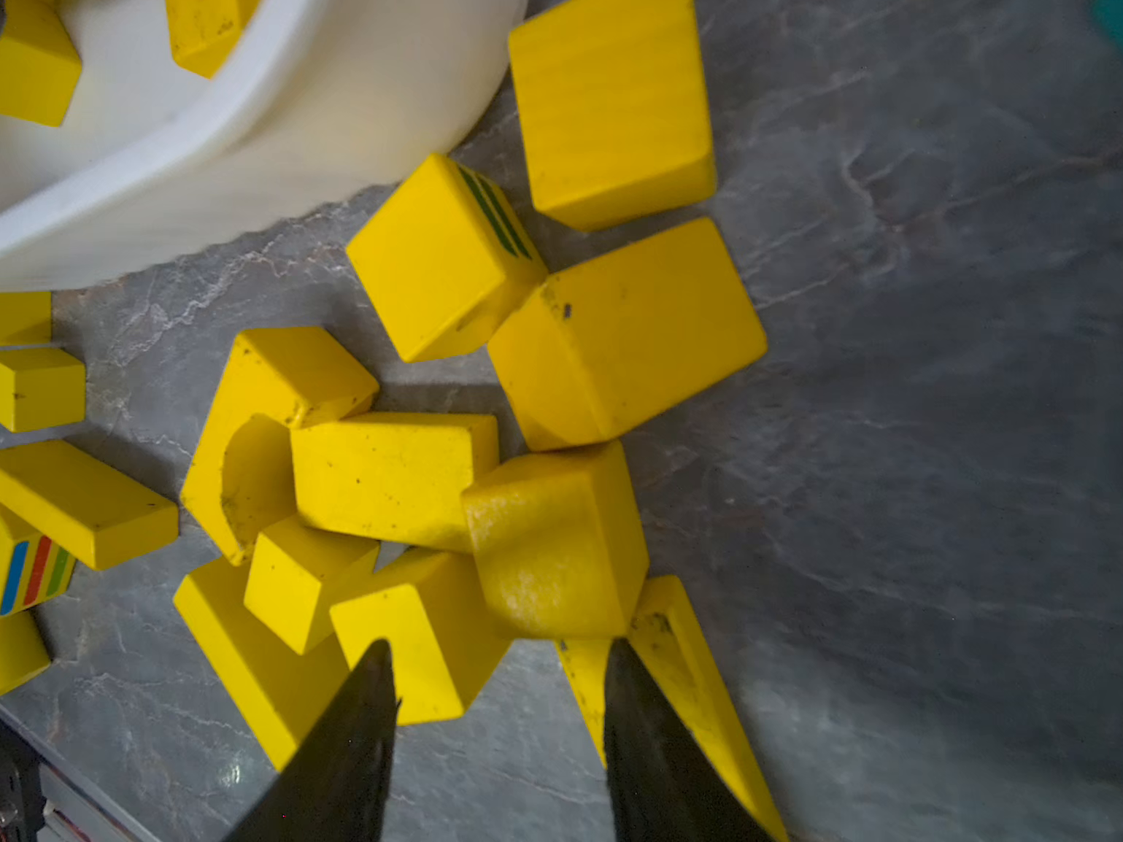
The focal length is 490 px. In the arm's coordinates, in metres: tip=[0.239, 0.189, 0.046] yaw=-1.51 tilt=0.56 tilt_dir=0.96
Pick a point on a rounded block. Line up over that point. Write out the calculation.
Rounded block: pixel (554, 544)
Spot straight below the gripper: (511, 650)
Offset right in the image ~ 0.009 m
Offset up in the image ~ 0.023 m
Image right, in the arm's axes = (cos(yaw), sin(yaw)) = (cos(-1.51), sin(-1.51)) = (0.061, -0.998)
Image up, in the arm's axes = (-sin(yaw), cos(yaw)) = (0.998, 0.061)
Move = offset right * image right + offset up * image up = 0.009 * (0.061, -0.998) + 0.023 * (0.998, 0.061) = (0.024, -0.008) m
Goal = tip + move = (0.239, 0.189) + (0.024, -0.008) = (0.263, 0.181) m
Length of the move = sqrt(0.024**2 + (-0.008)**2) = 0.025 m
Lined up to begin with (within 0.02 m)? 0.025 >= 0.02, so no
